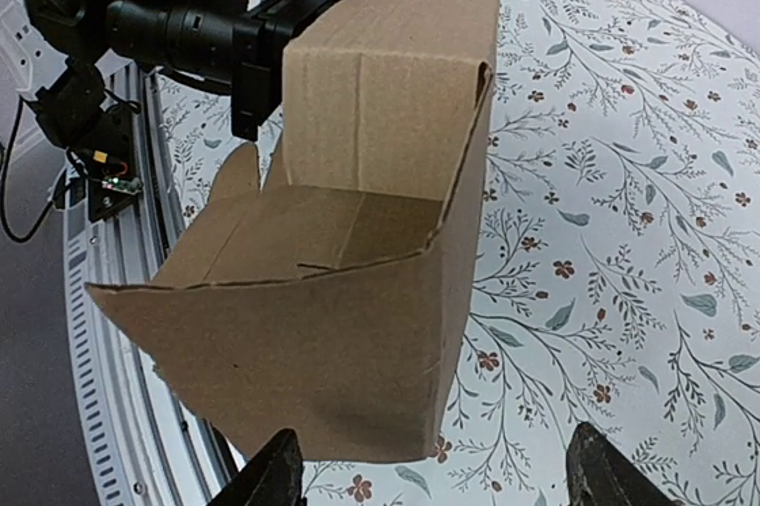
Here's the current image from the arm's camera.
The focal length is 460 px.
Robot, how far are your fingertips from the box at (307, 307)? 0.048 m
